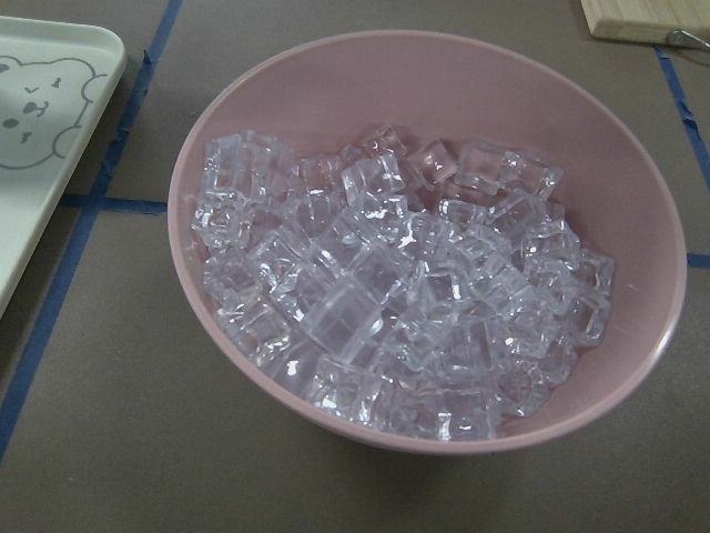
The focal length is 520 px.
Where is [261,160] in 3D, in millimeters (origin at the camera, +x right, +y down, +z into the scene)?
(-43, -49, 233)

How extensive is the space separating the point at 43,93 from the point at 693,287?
1.435 feet

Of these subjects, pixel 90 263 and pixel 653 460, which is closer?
pixel 653 460

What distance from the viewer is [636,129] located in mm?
379

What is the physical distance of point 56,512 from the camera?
22.4cm

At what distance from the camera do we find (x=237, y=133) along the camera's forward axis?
0.232 metres

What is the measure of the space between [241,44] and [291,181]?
19.9 centimetres

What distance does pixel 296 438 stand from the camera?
9.79 inches

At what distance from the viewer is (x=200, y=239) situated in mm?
207

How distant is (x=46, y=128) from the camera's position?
33.2 cm

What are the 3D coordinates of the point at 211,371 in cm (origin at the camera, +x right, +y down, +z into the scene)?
(-7.3, 5.2, 26.2)

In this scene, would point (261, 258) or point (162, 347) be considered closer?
point (261, 258)

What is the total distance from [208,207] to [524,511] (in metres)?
0.198

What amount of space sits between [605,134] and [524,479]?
0.552 ft

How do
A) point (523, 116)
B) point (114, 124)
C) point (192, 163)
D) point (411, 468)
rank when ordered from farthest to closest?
point (114, 124) > point (523, 116) > point (411, 468) > point (192, 163)

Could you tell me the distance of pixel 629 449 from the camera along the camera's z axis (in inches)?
10.19

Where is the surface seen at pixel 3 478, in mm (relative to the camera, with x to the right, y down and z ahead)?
(-157, 93, 229)

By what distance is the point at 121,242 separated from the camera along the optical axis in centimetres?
29.6

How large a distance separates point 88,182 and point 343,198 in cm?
16.9

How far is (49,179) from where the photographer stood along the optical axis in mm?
311

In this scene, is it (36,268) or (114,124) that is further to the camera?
(114,124)

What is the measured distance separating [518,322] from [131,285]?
203mm

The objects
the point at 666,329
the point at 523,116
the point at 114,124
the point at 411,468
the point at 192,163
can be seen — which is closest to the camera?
the point at 666,329
